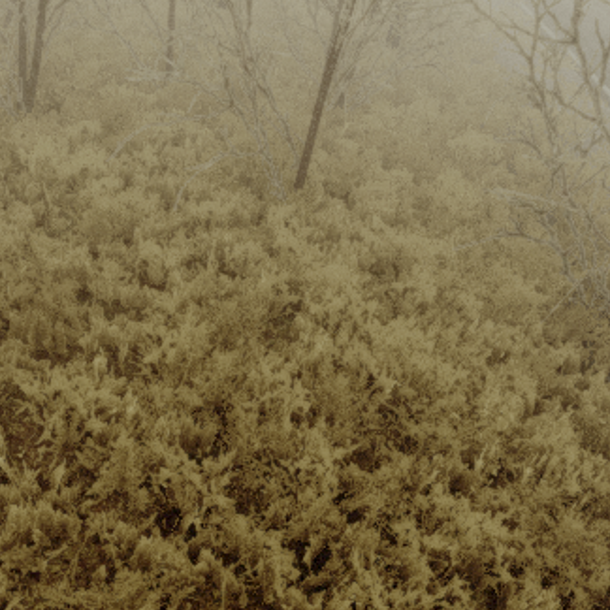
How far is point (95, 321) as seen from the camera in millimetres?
5299

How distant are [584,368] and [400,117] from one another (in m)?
5.24

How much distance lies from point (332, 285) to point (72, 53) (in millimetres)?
5320

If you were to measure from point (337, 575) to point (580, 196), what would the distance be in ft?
19.4

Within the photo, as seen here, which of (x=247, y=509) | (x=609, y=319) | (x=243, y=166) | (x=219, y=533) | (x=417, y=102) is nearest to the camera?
(x=219, y=533)

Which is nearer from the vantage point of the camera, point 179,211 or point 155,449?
point 155,449

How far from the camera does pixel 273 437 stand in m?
4.77

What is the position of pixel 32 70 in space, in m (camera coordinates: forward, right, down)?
(6.83, -3.18, -2.76)

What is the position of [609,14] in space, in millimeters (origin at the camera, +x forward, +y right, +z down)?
(18672, 9799, -9411)

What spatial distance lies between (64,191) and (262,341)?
3102 mm

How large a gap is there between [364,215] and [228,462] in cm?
407

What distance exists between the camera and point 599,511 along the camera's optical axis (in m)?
4.78

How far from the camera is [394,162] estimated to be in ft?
28.2

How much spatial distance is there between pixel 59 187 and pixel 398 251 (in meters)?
3.92

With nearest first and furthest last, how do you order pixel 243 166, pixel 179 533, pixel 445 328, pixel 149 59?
pixel 179 533
pixel 445 328
pixel 243 166
pixel 149 59

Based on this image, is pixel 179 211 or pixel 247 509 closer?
pixel 247 509

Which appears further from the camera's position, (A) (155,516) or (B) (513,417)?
(B) (513,417)

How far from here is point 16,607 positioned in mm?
3859

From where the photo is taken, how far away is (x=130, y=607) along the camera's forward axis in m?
3.84

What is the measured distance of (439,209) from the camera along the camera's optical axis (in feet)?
24.6

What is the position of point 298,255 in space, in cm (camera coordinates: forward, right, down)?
(616, -7, -53)

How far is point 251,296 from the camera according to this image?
19.3 ft

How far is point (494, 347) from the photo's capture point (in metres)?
6.17
